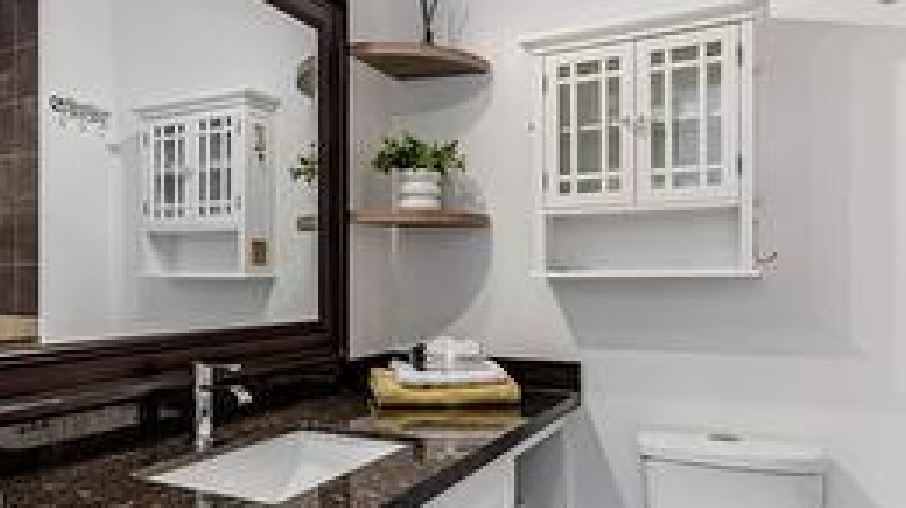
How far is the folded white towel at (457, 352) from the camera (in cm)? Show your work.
Edges: (424, 354), (484, 354)
Physical size: about 15.4 cm
Size in the image = 484 - 424 = 60 px
Focal length: about 730 px
Distance from the camera = focal length * physical size / size in the image = 730 * 15.4 / 60 = 187.4 cm
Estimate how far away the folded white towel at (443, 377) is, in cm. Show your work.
Edges: (392, 375), (507, 373)
Physical size: about 28.3 cm
Size in the image = sqrt((507 - 392)^2 + (375 - 373)^2) = 115 px
Distance from the camera = focal length * physical size / size in the image = 730 * 28.3 / 115 = 179.6 cm
